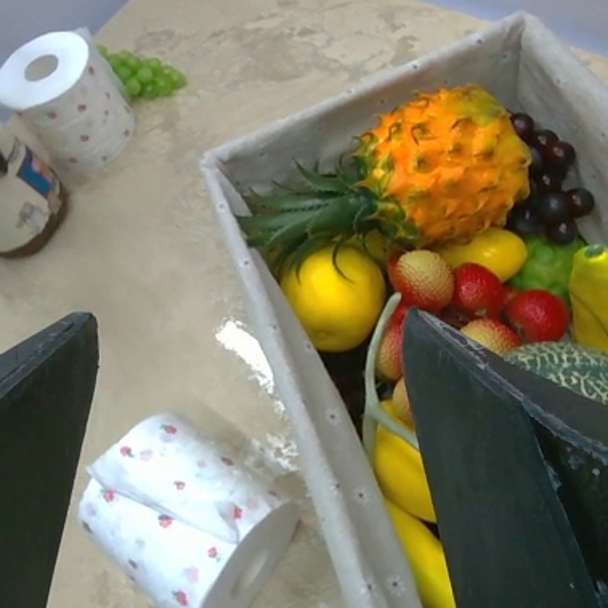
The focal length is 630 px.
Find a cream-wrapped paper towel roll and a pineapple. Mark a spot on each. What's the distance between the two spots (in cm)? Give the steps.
Cream-wrapped paper towel roll: pixel (188, 522), depth ~ 39.4 cm
Pineapple: pixel (438, 174), depth ~ 37.4 cm
Difference in the image plane ~ 26.3 cm
Depth difference = 39.4 - 37.4 = 2.0 cm
Distance = sqrt(difference in the image plane**2 + depth difference**2) = sqrt(26.3**2 + 2.0**2) = 26.4 cm
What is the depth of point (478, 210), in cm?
38.3
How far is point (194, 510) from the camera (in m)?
0.397
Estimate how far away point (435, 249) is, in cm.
41.7
